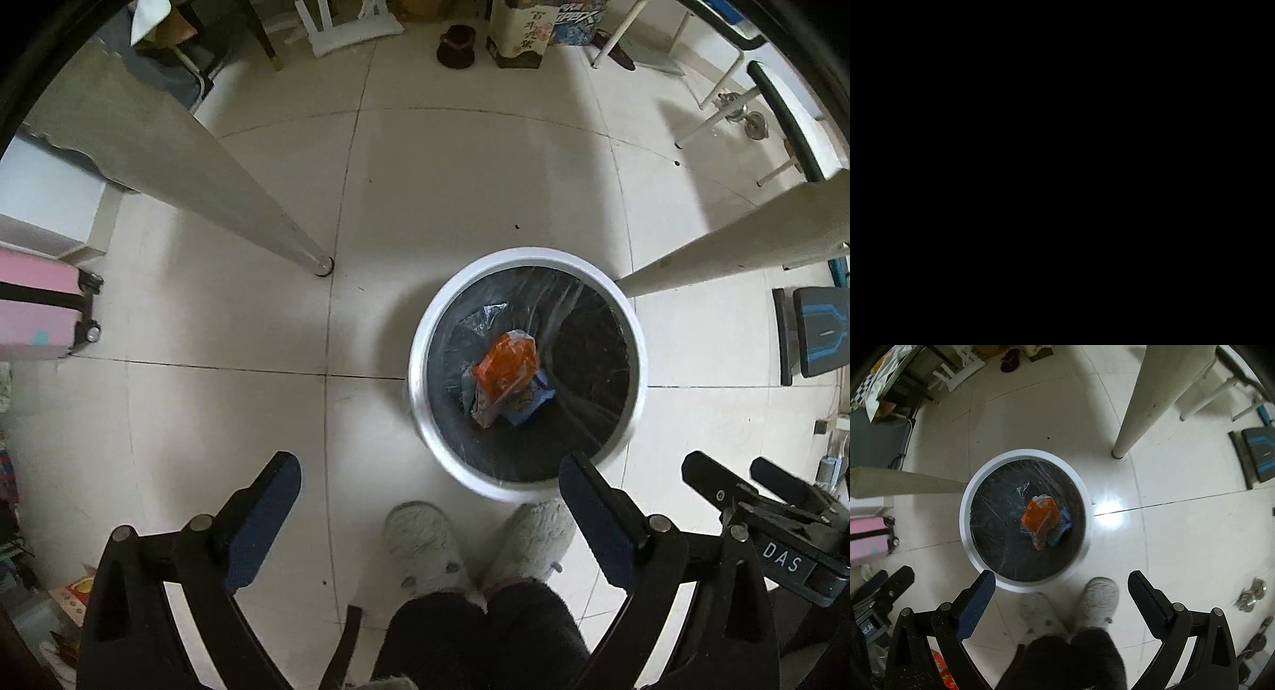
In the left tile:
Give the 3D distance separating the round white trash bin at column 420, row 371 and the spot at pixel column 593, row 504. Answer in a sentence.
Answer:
The distance from the round white trash bin at column 420, row 371 to the spot at pixel column 593, row 504 is 25.6 centimeters.
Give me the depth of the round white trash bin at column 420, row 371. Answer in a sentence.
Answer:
From the look of it, the round white trash bin at column 420, row 371 is 33.3 centimeters from the camera.
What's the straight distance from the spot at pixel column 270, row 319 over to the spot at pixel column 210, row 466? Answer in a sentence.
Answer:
The spot at pixel column 270, row 319 and the spot at pixel column 210, row 466 sit about 35.8 centimeters from each other.
